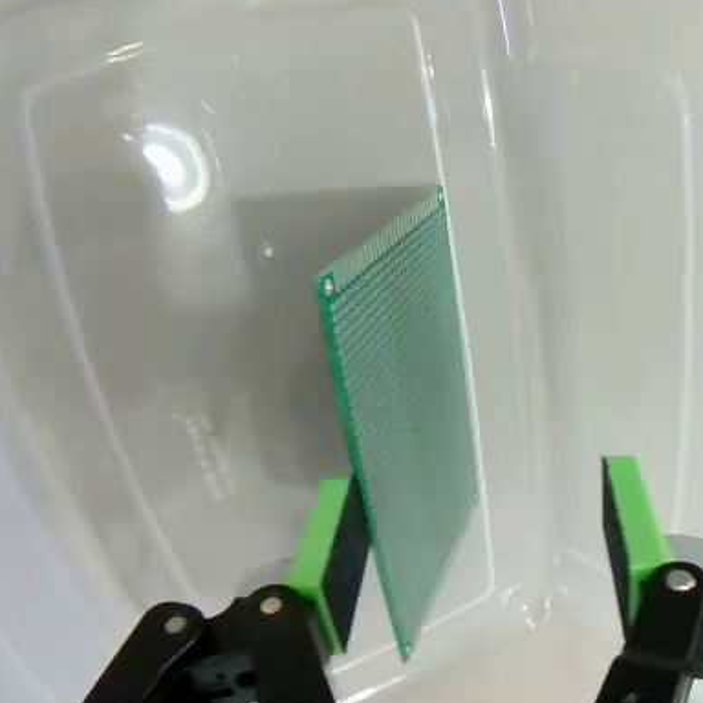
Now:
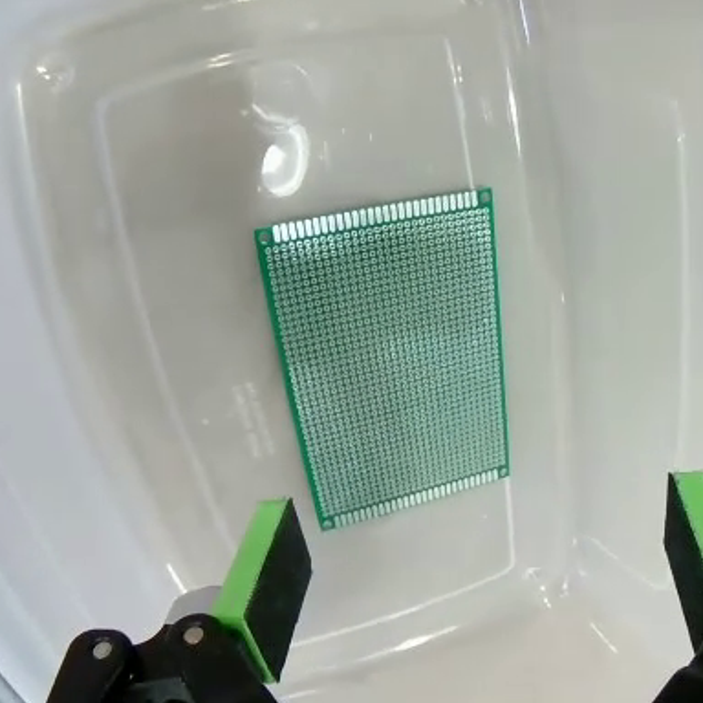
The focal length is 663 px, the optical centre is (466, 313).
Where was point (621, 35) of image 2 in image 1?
[608, 12]
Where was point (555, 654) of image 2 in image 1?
[535, 672]
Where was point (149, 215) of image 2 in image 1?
[81, 223]
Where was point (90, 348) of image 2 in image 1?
[19, 384]
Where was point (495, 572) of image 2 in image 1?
[472, 595]
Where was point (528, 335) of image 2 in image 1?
[501, 342]
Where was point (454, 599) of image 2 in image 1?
[432, 628]
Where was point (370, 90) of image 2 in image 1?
[331, 74]
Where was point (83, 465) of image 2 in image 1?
[20, 520]
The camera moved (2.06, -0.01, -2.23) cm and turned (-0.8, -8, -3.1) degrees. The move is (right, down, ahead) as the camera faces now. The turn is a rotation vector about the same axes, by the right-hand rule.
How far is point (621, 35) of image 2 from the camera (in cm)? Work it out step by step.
Same point in image 1: (608, 12)
Lens distortion: too large to triangulate
Depth by eye ≈ 18.1 cm
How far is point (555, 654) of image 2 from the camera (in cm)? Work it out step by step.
Same point in image 1: (535, 672)
Lens distortion: too large to triangulate
Depth by eye ≈ 33.2 cm
